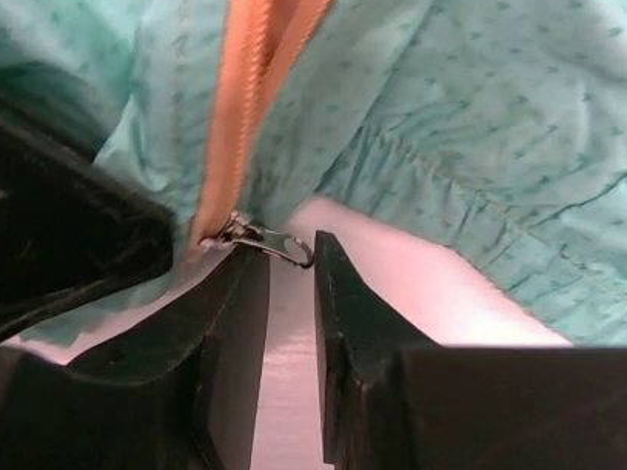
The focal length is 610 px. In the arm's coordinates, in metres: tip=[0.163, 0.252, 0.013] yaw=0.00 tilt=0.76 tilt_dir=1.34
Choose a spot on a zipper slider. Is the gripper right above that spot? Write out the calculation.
Zipper slider: pixel (241, 230)
Where the gripper would land: (289, 247)
Error right in the image ≈ -0.014 m
Error up in the image ≈ 0.008 m
Image right, in the arm's axes = (cos(yaw), sin(yaw)) = (cos(0.00), sin(0.00)) = (1.000, 0.000)
Image up, in the arm's axes = (-sin(yaw), cos(yaw)) = (0.000, 1.000)
Move = error right × image right + error up × image up = -0.014 × (1.000, 0.000) + 0.008 × (0.000, 1.000) = (-0.014, 0.008) m
Goal = tip + move = (0.163, 0.252) + (-0.014, 0.008) = (0.149, 0.260) m
Distance to move = √((-0.014)² + 0.008²) = 0.016 m
Lined up (within 0.02 m)? 0.016 < 0.02, so yes
